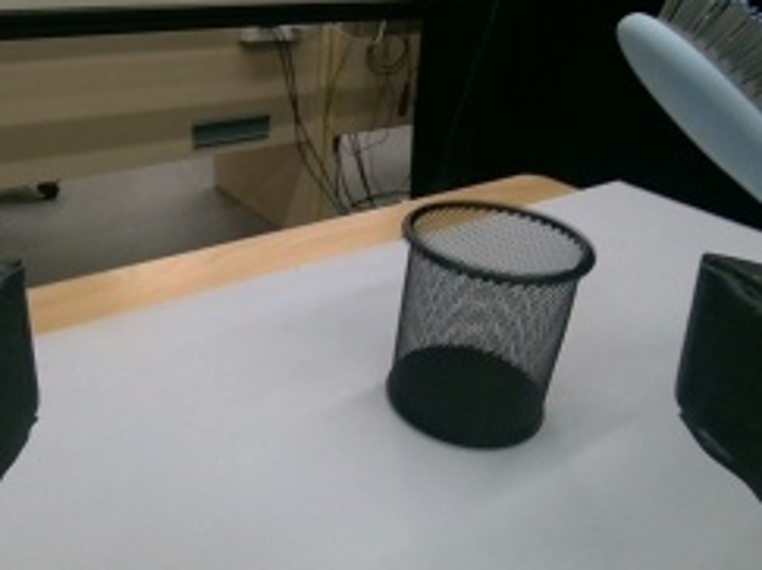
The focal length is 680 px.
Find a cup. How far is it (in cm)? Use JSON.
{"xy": [515, 255], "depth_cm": 35.4}
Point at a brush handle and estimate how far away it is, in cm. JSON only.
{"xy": [713, 111], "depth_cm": 24.2}
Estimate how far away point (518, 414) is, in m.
0.33
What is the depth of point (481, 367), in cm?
31.7
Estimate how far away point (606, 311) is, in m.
0.46
